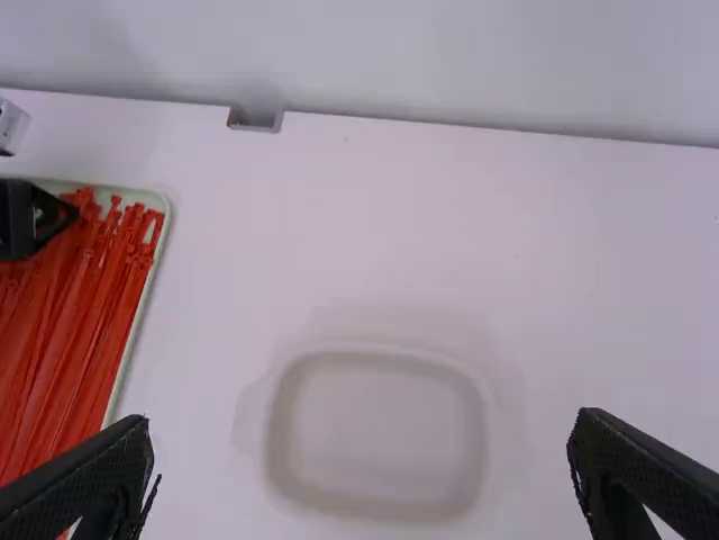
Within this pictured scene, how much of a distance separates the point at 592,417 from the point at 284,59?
48.5 centimetres

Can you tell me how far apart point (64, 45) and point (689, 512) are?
2.120ft

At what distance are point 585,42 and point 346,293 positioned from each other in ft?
1.078

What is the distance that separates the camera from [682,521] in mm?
64

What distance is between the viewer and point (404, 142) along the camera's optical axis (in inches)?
19.89

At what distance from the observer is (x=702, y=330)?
42.5cm

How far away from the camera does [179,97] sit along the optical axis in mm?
549

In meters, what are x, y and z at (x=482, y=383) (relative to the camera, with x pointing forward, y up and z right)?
(0.403, -0.099, 0.111)

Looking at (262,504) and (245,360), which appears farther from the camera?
(245,360)

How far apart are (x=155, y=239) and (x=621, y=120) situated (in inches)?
20.87

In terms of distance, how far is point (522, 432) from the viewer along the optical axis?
39.7cm

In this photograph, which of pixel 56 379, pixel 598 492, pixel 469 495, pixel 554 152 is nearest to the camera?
pixel 598 492

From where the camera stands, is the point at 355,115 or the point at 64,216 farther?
the point at 355,115

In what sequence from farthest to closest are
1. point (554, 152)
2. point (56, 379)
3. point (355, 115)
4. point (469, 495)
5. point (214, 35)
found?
point (355, 115), point (554, 152), point (214, 35), point (56, 379), point (469, 495)

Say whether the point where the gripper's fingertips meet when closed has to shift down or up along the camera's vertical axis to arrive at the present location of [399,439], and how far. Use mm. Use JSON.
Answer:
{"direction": "down", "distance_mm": 112}

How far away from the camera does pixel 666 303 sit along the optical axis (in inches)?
17.14

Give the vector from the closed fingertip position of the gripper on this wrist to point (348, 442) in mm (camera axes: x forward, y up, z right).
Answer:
(300, -116, -12)

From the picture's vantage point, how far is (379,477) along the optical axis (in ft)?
1.261

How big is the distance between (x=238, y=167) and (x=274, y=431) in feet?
0.945

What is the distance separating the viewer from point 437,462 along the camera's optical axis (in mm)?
386

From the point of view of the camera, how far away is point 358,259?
1.500ft

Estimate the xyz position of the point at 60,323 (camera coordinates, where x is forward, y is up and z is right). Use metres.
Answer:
(0.431, -0.048, -0.298)

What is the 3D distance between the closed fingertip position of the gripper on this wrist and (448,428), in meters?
0.327

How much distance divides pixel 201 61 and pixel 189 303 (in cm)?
27.2

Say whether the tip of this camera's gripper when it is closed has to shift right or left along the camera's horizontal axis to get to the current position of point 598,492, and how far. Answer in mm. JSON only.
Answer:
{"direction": "right", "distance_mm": 45}

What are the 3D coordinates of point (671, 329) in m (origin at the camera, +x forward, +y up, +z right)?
(0.426, -0.053, 0.304)
